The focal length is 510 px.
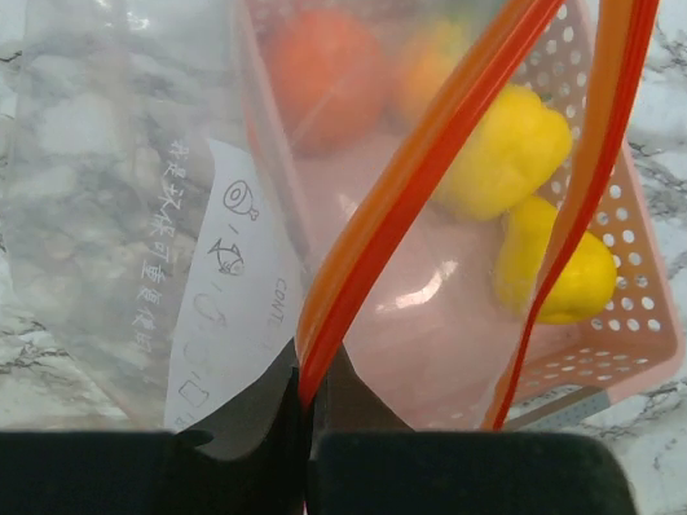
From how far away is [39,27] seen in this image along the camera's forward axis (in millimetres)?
311

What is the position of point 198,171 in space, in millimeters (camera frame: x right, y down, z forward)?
(-93, -55, 327)

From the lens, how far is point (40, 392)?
291 mm

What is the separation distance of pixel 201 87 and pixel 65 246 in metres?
0.132

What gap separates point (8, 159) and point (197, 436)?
0.303m

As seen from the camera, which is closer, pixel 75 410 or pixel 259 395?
pixel 259 395

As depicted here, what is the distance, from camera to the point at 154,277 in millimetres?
314

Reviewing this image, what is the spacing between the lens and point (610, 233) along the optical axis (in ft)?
1.054

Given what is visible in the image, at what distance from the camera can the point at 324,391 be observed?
96 mm

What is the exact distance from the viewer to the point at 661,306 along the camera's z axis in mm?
304

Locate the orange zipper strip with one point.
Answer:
(366, 241)

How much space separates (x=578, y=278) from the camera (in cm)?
30.9

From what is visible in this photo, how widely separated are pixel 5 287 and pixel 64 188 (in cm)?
6.8

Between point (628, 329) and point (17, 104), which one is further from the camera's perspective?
point (628, 329)

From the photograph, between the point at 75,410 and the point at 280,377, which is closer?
the point at 280,377

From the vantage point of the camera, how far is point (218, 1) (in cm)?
34.2

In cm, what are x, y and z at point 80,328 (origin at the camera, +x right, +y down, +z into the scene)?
(-15.8, 4.2, 30.0)

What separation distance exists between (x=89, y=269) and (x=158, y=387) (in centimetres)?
8.3
